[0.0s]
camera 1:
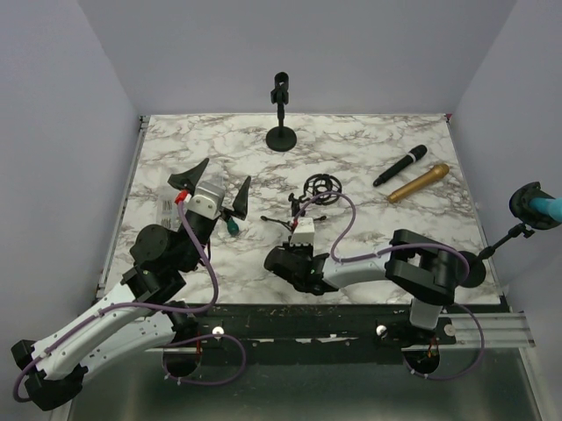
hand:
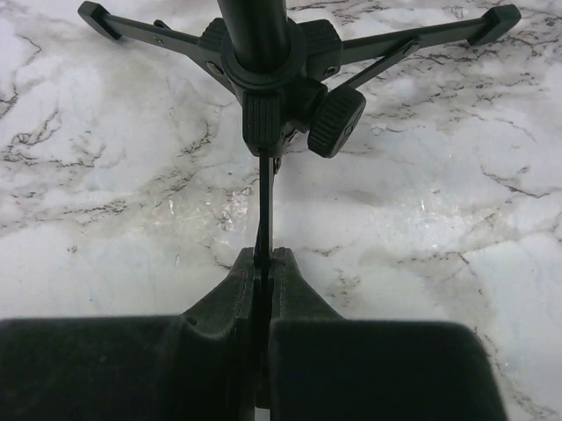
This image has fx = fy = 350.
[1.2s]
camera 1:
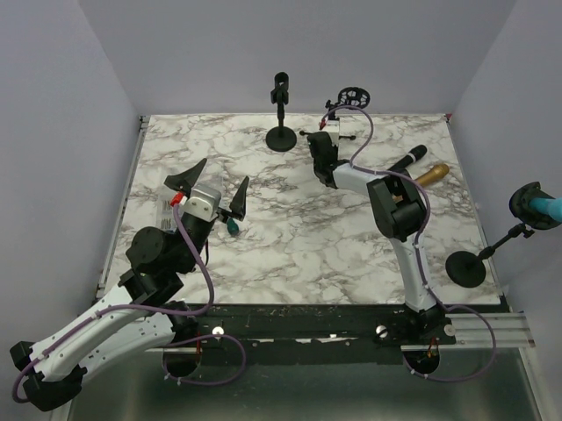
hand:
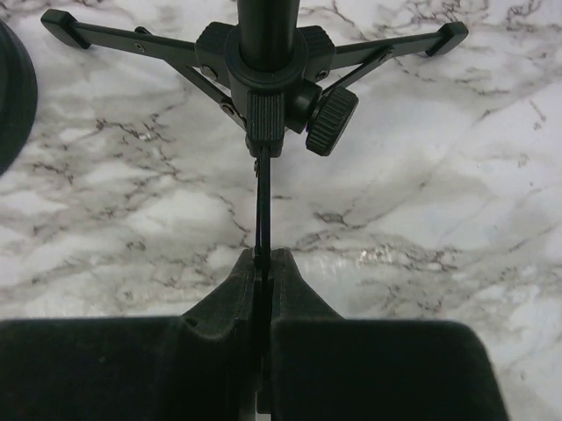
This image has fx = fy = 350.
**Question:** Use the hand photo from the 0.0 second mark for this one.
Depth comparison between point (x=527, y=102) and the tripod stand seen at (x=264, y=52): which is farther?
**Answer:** point (x=527, y=102)

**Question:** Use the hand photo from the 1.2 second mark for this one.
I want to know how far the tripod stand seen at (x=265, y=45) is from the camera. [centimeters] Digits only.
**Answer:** 9.6

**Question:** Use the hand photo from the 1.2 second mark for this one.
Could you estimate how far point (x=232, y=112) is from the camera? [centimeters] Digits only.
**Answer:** 14.2

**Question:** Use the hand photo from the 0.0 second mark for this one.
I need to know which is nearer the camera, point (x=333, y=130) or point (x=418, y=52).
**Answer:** point (x=333, y=130)

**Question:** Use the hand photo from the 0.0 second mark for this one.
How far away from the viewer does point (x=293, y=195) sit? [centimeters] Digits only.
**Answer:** 15.7

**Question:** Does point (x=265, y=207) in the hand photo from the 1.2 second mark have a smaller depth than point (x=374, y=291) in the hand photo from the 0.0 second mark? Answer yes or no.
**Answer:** Yes

